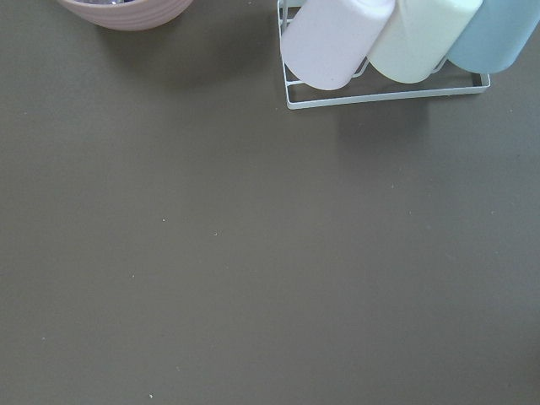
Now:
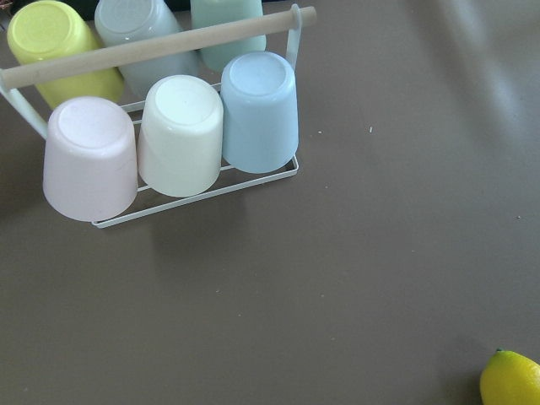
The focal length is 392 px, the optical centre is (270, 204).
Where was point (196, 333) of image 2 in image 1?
[367, 220]
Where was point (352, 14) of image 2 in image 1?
out of view
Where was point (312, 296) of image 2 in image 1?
[481, 210]
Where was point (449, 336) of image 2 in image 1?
out of view
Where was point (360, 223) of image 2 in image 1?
out of view
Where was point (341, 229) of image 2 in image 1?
[519, 153]
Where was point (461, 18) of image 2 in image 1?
out of view
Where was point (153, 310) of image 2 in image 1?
[330, 192]
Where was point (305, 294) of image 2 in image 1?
[475, 207]
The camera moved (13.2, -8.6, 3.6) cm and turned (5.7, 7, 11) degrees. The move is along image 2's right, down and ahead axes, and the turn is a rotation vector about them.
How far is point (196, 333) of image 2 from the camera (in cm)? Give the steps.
Match in image 1: (367, 220)
Lens distortion: small
Corrected for the turn = (367, 220) rotated by (-5.7, -7, -11) degrees = (323, 244)
Parallax in x = 323 − 196 = 127 px
Pixels from centre = 323 − 270 = 53 px
Depth = (focal length × move right − pixels from centre × move ahead) ÷ parallax = (392 × 13.2 − 53 × 3.6) ÷ 127 = (5174.4 − 190.8) ÷ 127 = 4983.6 ÷ 127 = 39.2 cm
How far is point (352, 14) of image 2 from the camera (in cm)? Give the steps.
Match in image 1: out of view, so can't triangulate
Estimated depth ≈ 52.2 cm
